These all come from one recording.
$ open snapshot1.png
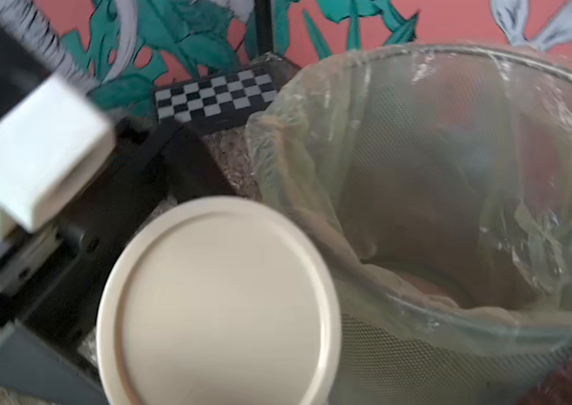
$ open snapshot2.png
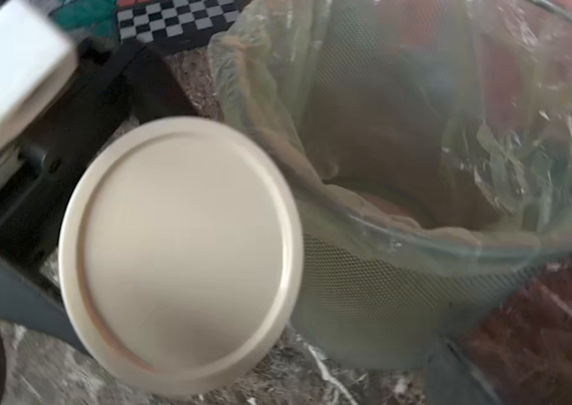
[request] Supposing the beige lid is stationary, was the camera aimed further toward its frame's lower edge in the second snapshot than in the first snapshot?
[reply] yes
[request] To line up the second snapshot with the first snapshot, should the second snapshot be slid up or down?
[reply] down
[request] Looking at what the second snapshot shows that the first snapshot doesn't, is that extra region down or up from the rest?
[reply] down
